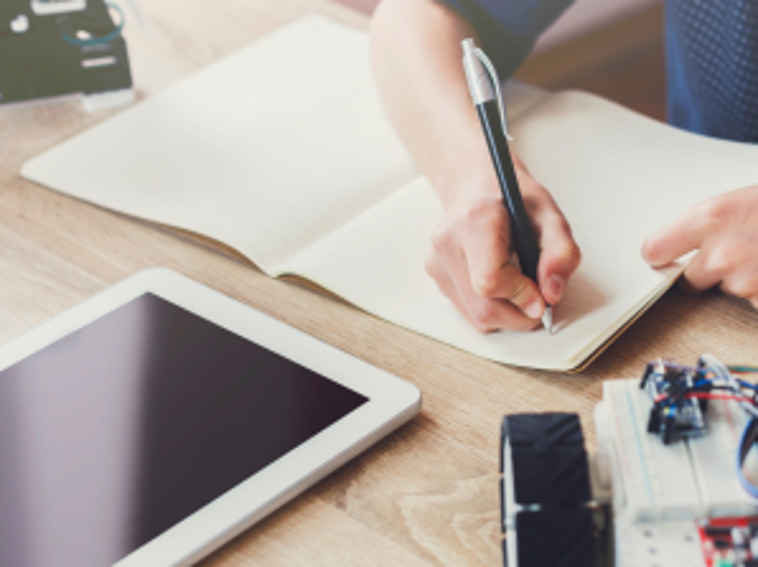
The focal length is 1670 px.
Input: So how far away from us is the open notebook at pixel (367, 194) in this picture?
Output: 79.9 cm.
Input: Please estimate how far the pen at pixel (502, 161) lies from the open notebook at pixel (367, 194).
Output: 12.3 cm.
Input: depth from camera for the pen at pixel (502, 161)
Output: 69.5 cm.
Input: 2 cm of clearance, enough for the pen at pixel (502, 161)? Answer yes or no.
Output: Yes.
Input: What does the pen at pixel (502, 161) measure lengthwise?
Output: 12.5 cm.
